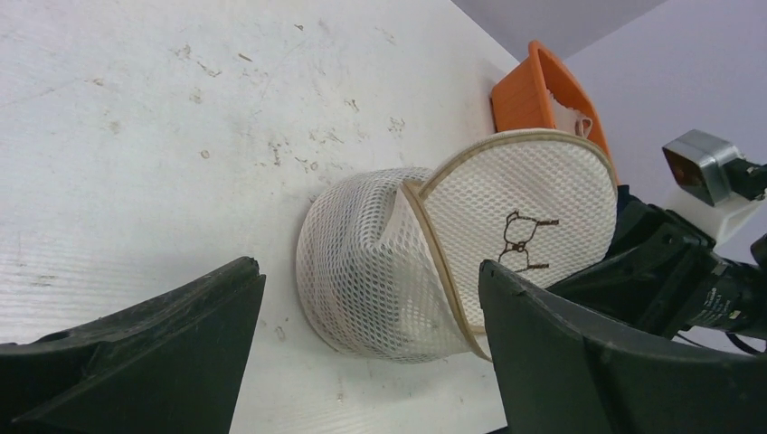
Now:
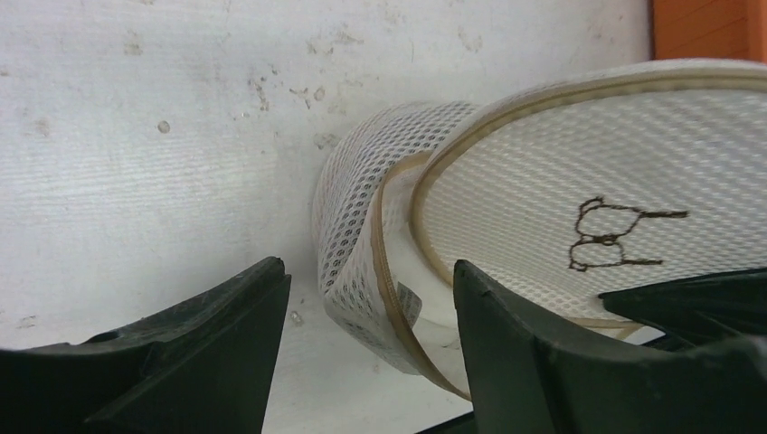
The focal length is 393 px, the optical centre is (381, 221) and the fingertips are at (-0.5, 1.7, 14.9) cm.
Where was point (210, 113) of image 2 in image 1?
[239, 155]
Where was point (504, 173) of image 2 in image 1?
[467, 191]
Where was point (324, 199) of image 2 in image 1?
[314, 231]
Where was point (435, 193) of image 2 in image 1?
[430, 205]
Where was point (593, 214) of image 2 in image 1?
[513, 224]
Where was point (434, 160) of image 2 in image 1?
[433, 177]
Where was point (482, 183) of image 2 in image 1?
[455, 199]
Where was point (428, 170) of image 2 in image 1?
[428, 184]
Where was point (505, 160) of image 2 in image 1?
[468, 182]
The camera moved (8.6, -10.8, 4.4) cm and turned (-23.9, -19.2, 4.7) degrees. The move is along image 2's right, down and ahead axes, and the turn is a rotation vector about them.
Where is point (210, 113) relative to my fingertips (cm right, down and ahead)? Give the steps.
Same point in image 1: (239, 155)
Lens distortion: small
Corrected for the turn = (239, 155) rotated by (23.9, 19.2, -4.7) degrees = (354, -19)
Parallax in x = 354 - 210 = 144 px
Pixels from centre = 354 - 381 = -27 px
Depth = (focal length * move right - pixels from centre * move ahead) / parallax = (393 * 8.6 - (-27) * 4.4) / 144 = (3379.8 - (-118.8)) / 144 = 3498.6 / 144 = 24.3 cm
Right of the camera: about -10.7 cm
Down from the camera: about -6.8 cm
Offset = (right, down, depth) - fingertips = (-10.7, -6.8, 24.3) - (-0.5, 1.7, 14.9) = (-10.2, -8.5, 9.4) cm
Between the fingers? no
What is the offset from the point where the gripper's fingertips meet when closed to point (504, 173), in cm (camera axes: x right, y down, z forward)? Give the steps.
Same point in image 1: (467, 191)
Lens distortion: small
Corrected for the turn = (467, 191) rotated by (23.9, 19.2, -4.7) degrees = (639, -29)
Parallax in y = -29 - 173 = -202 px
Pixels from centre = -29 - 221 = -250 px
Depth = (focal length * move down - pixels from centre * move ahead) / parallax = (393 * (-10.8) - (-250) * 4.4) / (-202) = (-4244.4 - (-1100)) / (-202) = -3144.4 / (-202) = 15.6 cm
Right of the camera = (x - centre x) * depth / focal length = (504 - 381) * 15.6 / 393 = 4.9 cm
Down from the camera = (y - centre y) * depth / focal length = (173 - 221) * 15.6 / 393 = -1.9 cm
Offset = (right, down, depth) - fingertips = (4.9, -1.9, 15.6) - (-0.5, 1.7, 14.9) = (5.4, -3.6, 0.7) cm
Between the fingers? no
